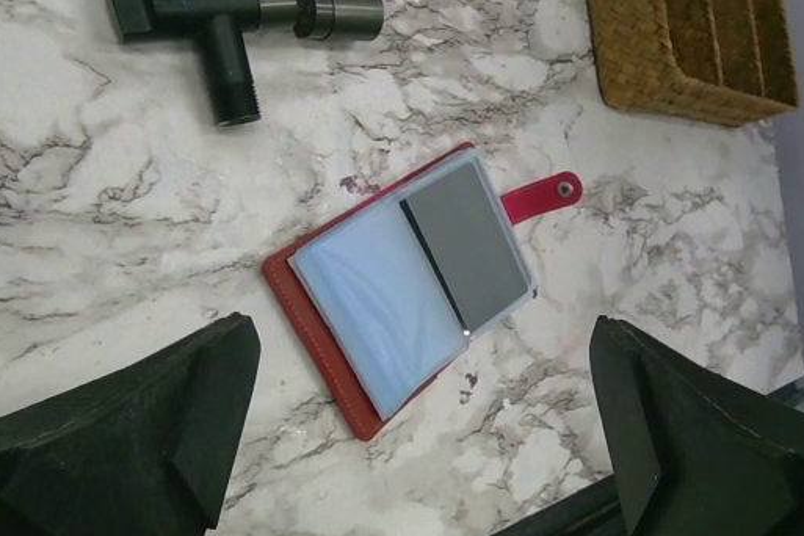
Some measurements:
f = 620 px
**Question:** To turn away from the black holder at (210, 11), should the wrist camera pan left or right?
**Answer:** Right.

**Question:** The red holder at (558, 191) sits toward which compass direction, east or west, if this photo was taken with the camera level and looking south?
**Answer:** West.

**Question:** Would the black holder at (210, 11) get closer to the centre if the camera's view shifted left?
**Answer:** Yes.

